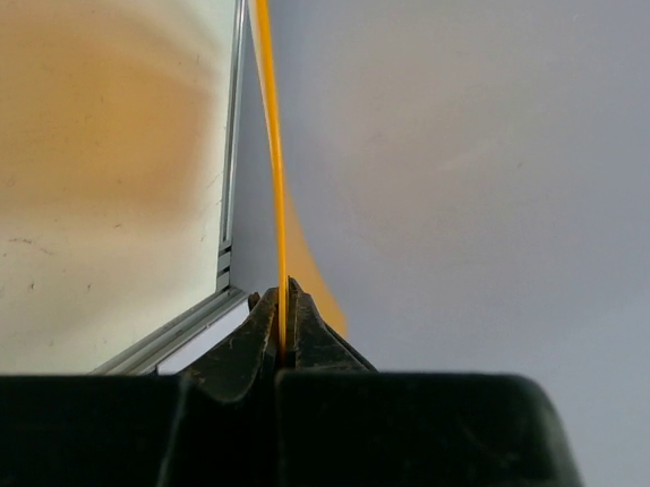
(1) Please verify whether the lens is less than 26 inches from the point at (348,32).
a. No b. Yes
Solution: b
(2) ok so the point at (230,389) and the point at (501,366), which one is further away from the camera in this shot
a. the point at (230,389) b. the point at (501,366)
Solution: b
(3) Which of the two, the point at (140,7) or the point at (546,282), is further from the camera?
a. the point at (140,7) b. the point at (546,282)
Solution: b
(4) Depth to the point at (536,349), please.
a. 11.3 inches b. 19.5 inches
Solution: b
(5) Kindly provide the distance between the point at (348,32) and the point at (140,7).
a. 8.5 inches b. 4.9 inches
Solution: a
